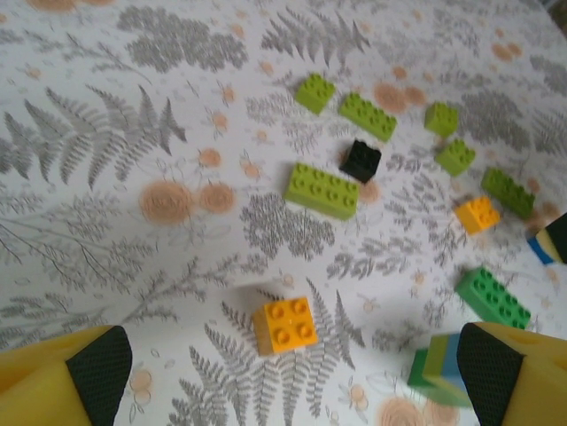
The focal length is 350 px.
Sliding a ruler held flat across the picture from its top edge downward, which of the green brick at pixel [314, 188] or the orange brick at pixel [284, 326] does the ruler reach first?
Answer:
The green brick.
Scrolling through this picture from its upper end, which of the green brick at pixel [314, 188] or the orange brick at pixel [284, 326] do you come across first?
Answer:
The green brick.
